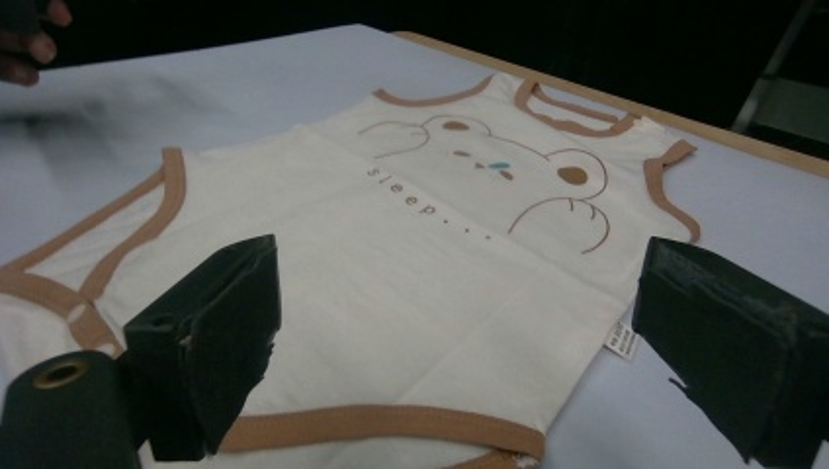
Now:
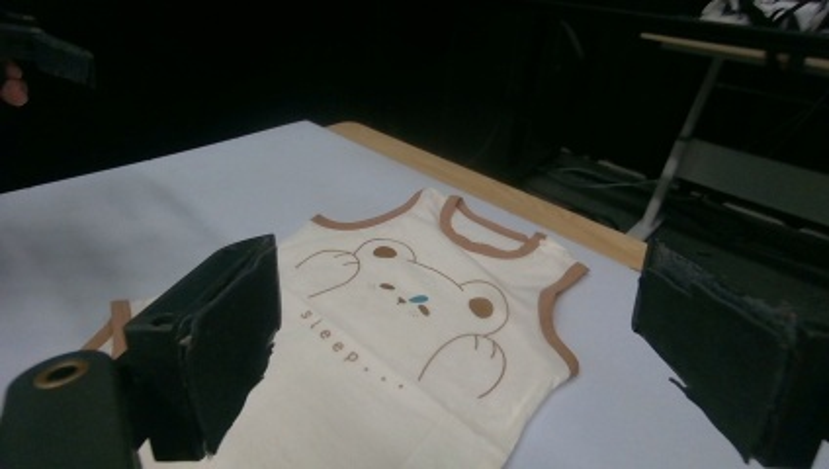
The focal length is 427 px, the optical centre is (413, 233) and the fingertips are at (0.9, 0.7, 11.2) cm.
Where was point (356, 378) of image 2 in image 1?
[435, 227]
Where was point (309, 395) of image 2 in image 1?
[383, 239]
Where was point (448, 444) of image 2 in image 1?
[552, 292]
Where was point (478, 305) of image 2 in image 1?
[569, 173]
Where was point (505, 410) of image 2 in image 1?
[616, 265]
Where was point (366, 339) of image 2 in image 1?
[443, 195]
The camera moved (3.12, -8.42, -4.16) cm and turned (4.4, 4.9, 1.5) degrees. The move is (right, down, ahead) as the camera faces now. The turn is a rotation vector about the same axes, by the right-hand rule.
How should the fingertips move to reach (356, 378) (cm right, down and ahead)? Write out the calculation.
In image 1: (435, 227)
Lens distortion: small
Corrected for the turn = (435, 227) rotated by (-4.4, -4.9, -1.5) degrees = (399, 260)
Shift in y = 260 - 378 = -118 px
Pixels from centre = 260 - 233 = 27 px
Depth = (focal length × move down - pixels from centre × move ahead) / shift = (427 × (-8.42) - 27 × (-4.16)) / (-118) = (-3595.34 - (-112.32)) / (-118) = -3483.02 / (-118) = 29.5 cm
Right of the camera = (x - centre x) × depth / focal length = (356 - 413) × 29.5 / 427 = -3.9 cm
Down from the camera = (y - centre y) × depth / focal length = (378 - 233) × 29.5 / 427 = 10.0 cm
From the fingertips = (right, down, depth) - fingertips = (-3.9, 10.0, 29.5) - (0.9, 0.7, 11.2) = (-4.8, 9.3, 18.3) cm
Between the fingers? no
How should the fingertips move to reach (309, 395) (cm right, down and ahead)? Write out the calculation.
In image 1: (383, 239)
Lens distortion: small
Corrected for the turn = (383, 239) rotated by (-4.4, -4.9, -1.5) degrees = (346, 273)
Shift in y = 273 - 395 = -122 px
Pixels from centre = 273 - 233 = 40 px
Depth = (focal length × move down - pixels from centre × move ahead) / shift = (427 × (-8.42) - 40 × (-4.16)) / (-122) = (-3595.34 - (-166.4)) / (-122) = -3428.94 / (-122) = 28.1 cm
Right of the camera = (x - centre x) × depth / focal length = (309 - 413) × 28.1 / 427 = -6.8 cm
Down from the camera = (y - centre y) × depth / focal length = (395 - 233) × 28.1 / 427 = 10.7 cm
From the fingertips = (right, down, depth) - fingertips = (-6.8, 10.7, 28.1) - (0.9, 0.7, 11.2) = (-7.7, 10.0, 16.9) cm
Between the fingers? no
